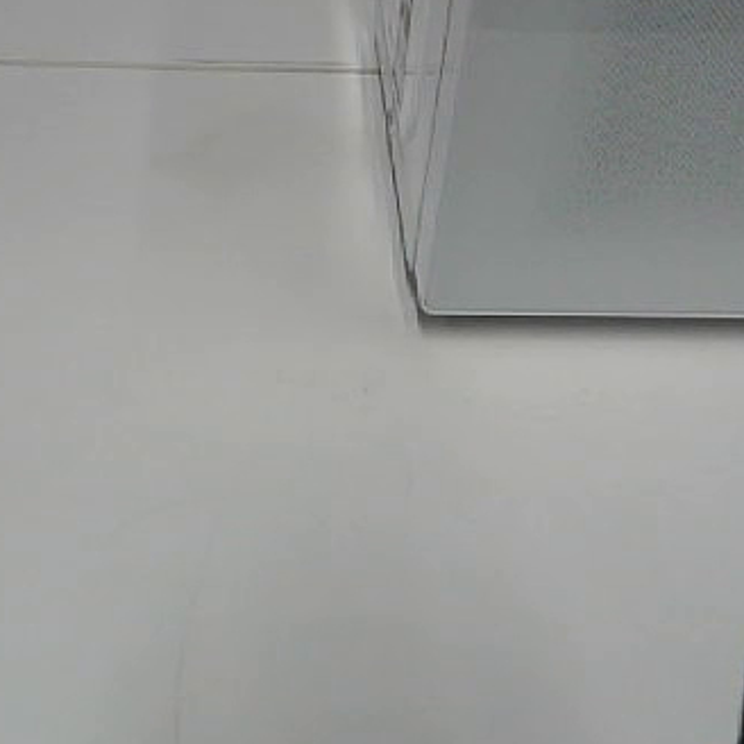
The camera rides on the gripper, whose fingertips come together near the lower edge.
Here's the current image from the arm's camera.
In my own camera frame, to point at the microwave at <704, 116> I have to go up.
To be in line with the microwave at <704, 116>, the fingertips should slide 16.2 centimeters right.
